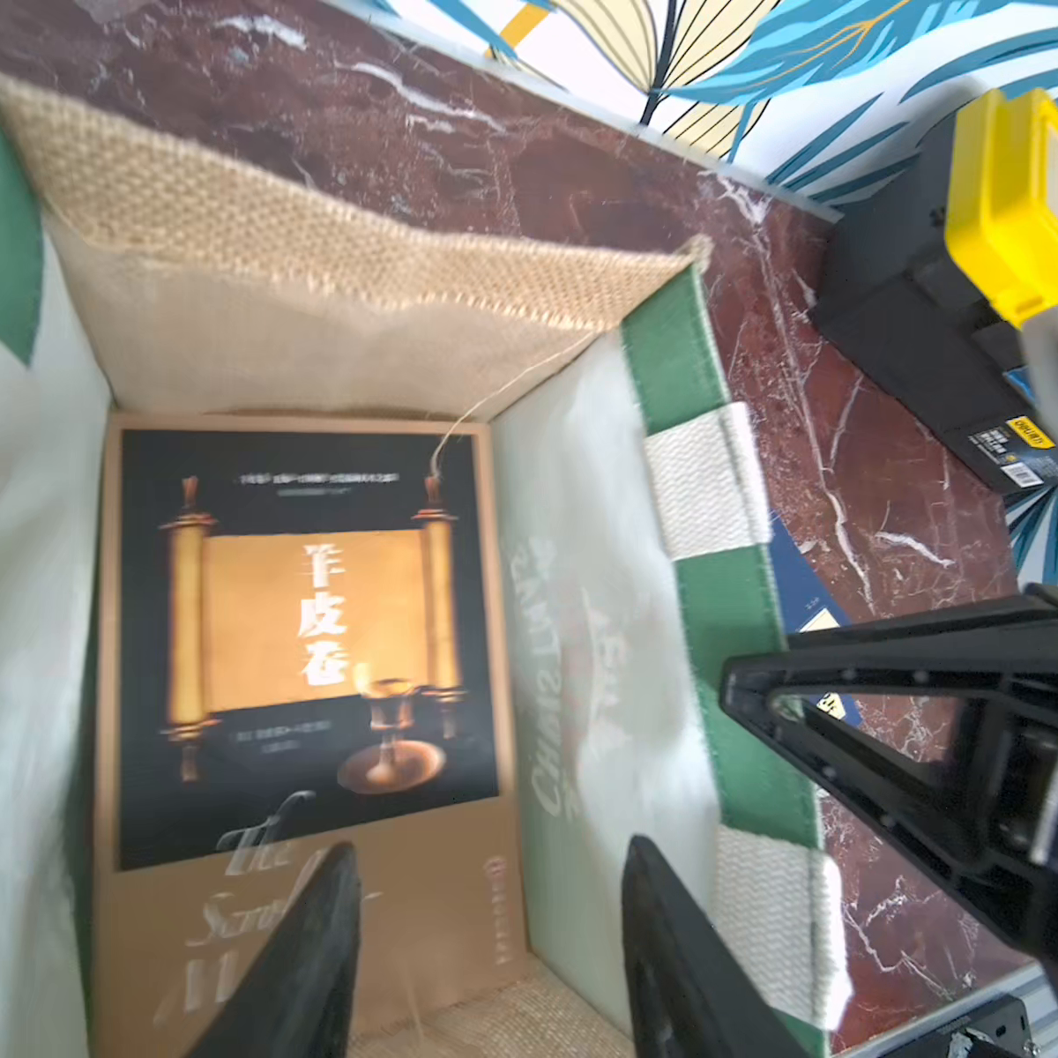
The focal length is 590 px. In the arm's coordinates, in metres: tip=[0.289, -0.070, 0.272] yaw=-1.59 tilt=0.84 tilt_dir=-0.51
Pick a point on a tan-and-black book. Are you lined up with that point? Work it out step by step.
Tan-and-black book: at (304, 643)
Where the gripper would land if it went straight down: (314, 765)
Gap right in the picture ~ -0.007 m
Gap up in the picture ~ 0.041 m
Picture right, in the arm's axes = (cos(yaw), sin(yaw)) = (cos(-1.59), sin(-1.59)) = (-0.019, -1.000)
Picture up, in the arm's axes = (-sin(yaw), cos(yaw)) = (1.000, -0.019)
Move = gap right * picture right + gap up * picture up = -0.007 * (-0.019, -1.000) + 0.041 * (1.000, -0.019) = (0.041, 0.006) m
Goal = tip + move = (0.289, -0.070) + (0.041, 0.006) = (0.330, -0.064) m
Distance to move = sqrt(0.041**2 + 0.006**2) = 0.041 m
Lined up (within 0.02 m)? 0.041 >= 0.02, so no
